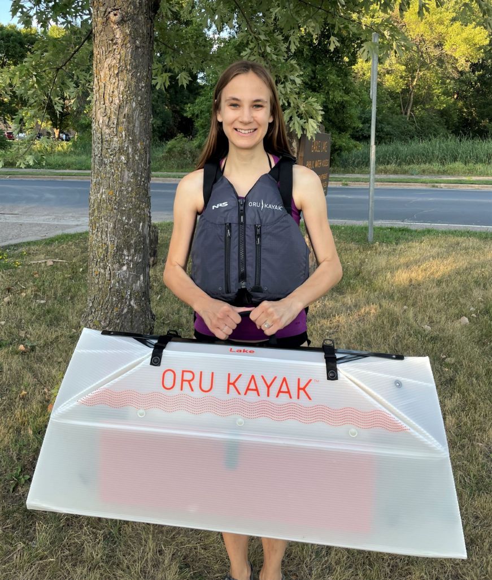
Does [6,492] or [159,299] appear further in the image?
[159,299]

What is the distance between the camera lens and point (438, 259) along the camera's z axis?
6887mm

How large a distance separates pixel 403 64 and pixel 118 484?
107 ft

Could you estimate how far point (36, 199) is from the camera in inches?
610

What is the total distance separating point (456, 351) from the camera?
4070 millimetres

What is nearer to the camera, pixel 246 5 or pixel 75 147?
pixel 246 5

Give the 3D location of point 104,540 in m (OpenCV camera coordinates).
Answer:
(-0.64, 1.12, 2.27)

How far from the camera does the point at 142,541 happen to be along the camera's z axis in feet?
7.41

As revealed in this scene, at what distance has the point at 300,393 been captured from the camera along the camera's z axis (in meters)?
1.46

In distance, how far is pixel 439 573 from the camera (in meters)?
2.12

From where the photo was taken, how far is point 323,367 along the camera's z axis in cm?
150

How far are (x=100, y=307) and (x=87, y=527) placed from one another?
1336 mm

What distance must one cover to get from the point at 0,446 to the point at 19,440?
0.10 m

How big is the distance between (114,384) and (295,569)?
128 centimetres

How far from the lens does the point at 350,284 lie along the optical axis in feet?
19.2

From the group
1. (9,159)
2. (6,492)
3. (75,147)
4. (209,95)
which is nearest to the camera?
(6,492)

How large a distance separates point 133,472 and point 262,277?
72cm

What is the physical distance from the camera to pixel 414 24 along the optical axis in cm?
2688

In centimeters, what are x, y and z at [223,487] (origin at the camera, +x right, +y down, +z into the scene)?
(-6, 55, 142)

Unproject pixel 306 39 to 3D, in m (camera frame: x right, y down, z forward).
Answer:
(2.14, -8.88, 17.89)

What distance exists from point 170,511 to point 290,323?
686 millimetres

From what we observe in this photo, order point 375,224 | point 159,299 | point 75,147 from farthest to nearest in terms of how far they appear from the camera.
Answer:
1. point 75,147
2. point 375,224
3. point 159,299

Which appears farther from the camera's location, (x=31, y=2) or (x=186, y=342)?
(x=31, y=2)
